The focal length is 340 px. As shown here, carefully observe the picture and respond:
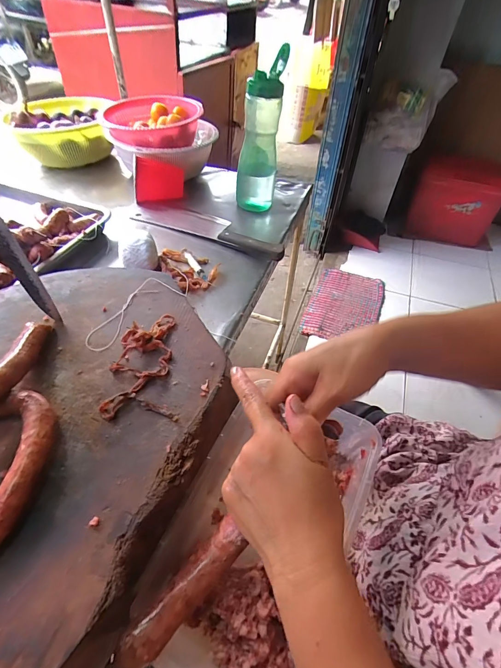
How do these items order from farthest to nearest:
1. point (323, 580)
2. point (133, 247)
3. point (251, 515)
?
point (133, 247), point (251, 515), point (323, 580)

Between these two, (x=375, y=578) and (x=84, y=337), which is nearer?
(x=375, y=578)

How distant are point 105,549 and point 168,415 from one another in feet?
0.381

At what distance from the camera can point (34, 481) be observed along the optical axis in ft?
0.912

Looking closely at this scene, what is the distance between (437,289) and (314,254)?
0.661 metres

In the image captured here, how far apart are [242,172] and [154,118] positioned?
1.025ft

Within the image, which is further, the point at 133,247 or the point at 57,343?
the point at 133,247

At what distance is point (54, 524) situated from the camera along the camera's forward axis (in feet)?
0.869

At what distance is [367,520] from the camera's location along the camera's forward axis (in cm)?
34.3

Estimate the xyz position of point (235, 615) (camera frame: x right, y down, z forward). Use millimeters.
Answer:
(-12, 234, 284)

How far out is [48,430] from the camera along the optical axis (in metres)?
0.304

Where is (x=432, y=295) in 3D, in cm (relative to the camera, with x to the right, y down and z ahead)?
(88.9, -19.0, 167.3)

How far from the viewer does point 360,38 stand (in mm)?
1146

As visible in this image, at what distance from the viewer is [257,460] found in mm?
252

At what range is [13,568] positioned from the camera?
246mm

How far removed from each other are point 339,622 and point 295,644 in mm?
33

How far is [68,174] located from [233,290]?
0.639m

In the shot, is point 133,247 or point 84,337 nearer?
point 84,337

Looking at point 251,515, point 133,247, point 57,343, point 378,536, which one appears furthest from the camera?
point 133,247

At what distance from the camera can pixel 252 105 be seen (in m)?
0.666

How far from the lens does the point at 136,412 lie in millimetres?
336

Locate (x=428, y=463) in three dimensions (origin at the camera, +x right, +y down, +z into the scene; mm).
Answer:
(191, 139, 367)

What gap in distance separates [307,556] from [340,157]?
1679 millimetres
